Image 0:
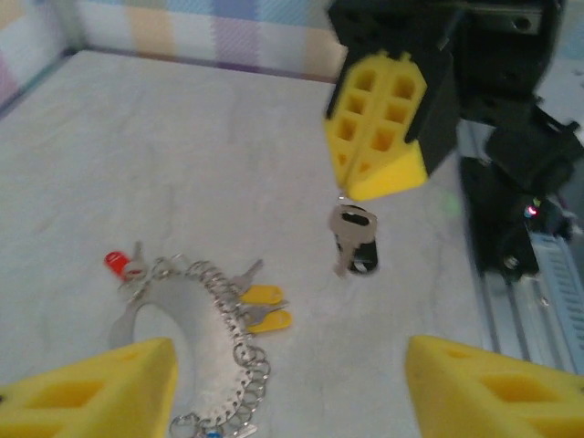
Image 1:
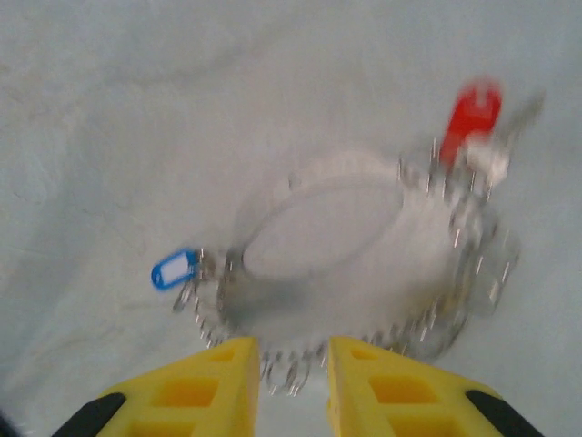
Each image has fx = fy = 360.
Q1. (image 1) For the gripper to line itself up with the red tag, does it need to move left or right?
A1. right

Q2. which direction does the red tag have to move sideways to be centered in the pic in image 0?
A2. right

